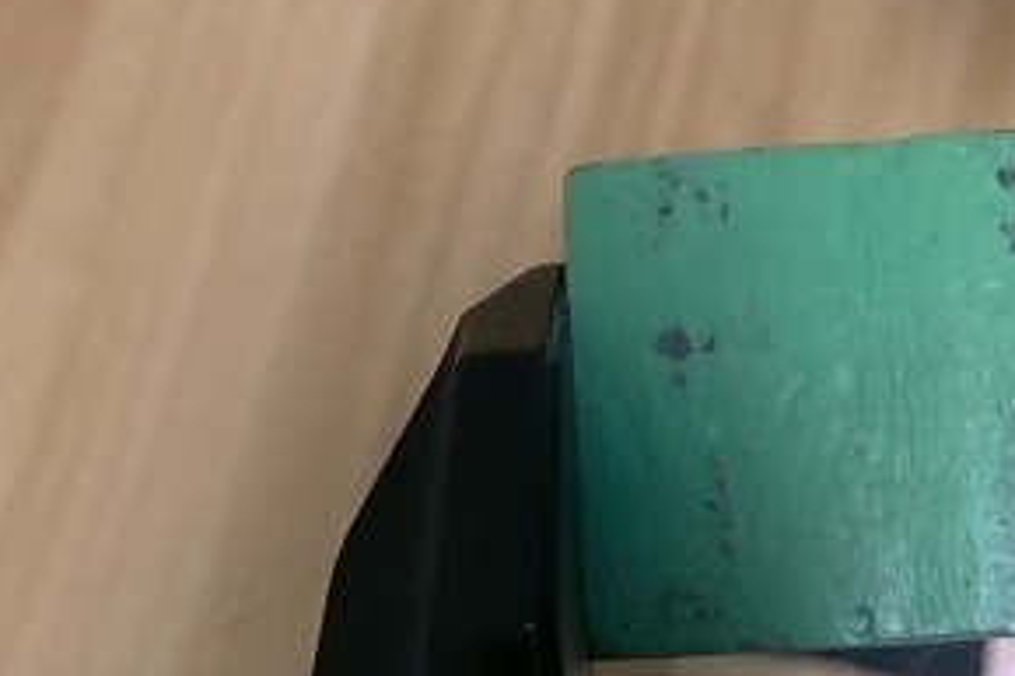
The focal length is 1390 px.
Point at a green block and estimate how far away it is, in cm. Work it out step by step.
Position in the image: (827, 404)
Edge pixels: (809, 149), (847, 645)
Size in pixels = √((847 - 809)² + (645 - 149)²) = 497 px
Actual size ≈ 4.1 cm
Depth = focal length × actual size / size in pixels = 1390 × 4.1 / 497 = 11.5 cm
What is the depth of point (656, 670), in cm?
21.9
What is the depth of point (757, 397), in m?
0.115
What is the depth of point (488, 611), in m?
0.085
